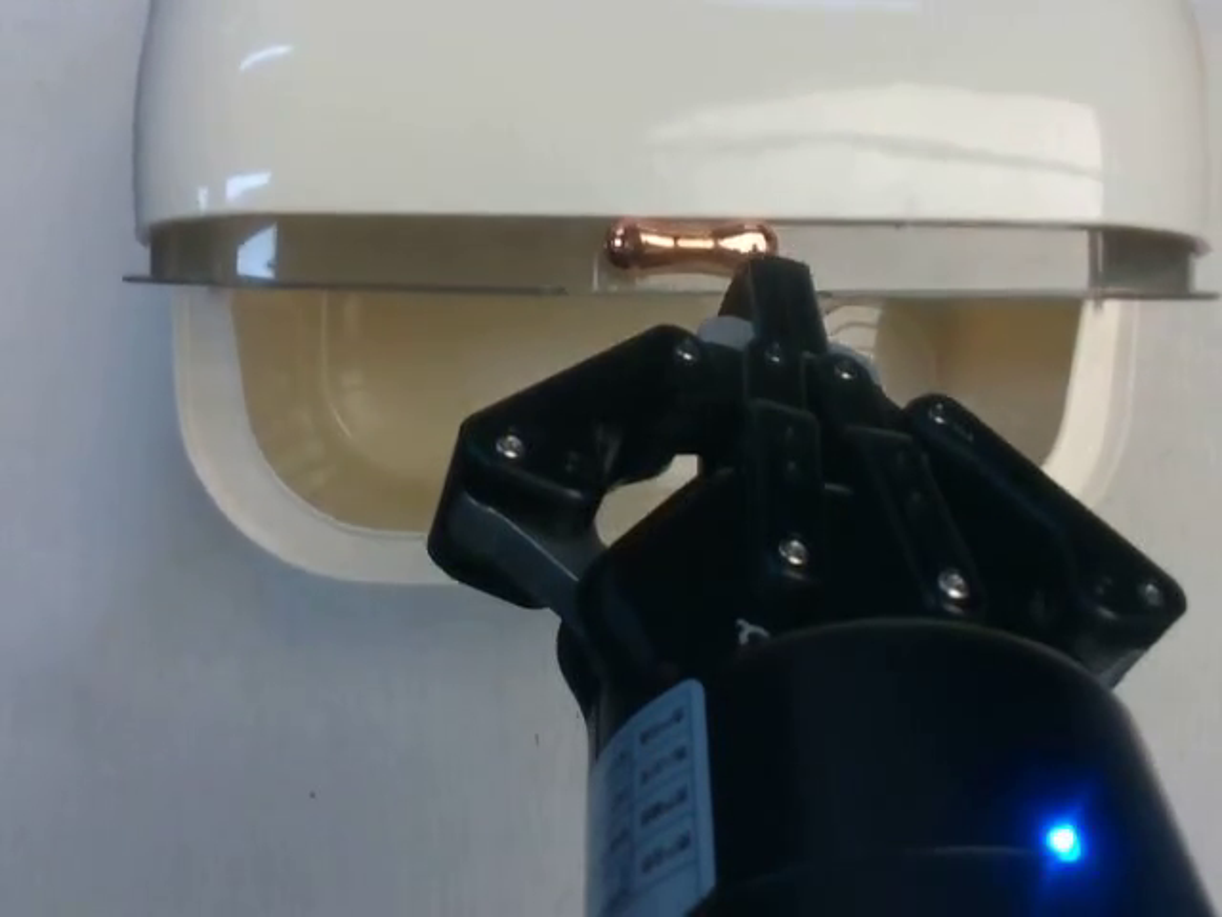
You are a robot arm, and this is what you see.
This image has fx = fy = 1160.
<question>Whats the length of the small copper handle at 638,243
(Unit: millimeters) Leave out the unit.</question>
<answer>45</answer>
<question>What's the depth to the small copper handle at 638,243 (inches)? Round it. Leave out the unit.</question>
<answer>12</answer>
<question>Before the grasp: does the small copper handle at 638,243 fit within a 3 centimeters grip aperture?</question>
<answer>yes</answer>
